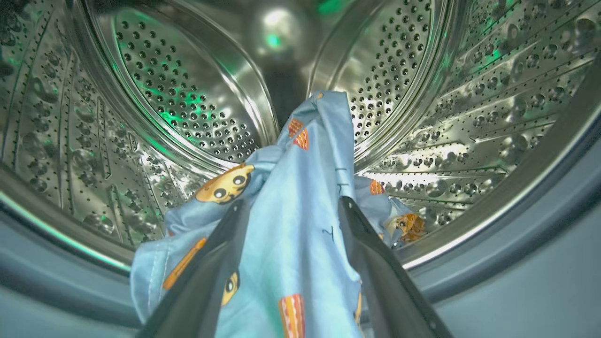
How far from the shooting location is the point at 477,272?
5.37 inches

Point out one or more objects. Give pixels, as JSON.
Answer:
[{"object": "light blue clothes", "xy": [291, 244]}]
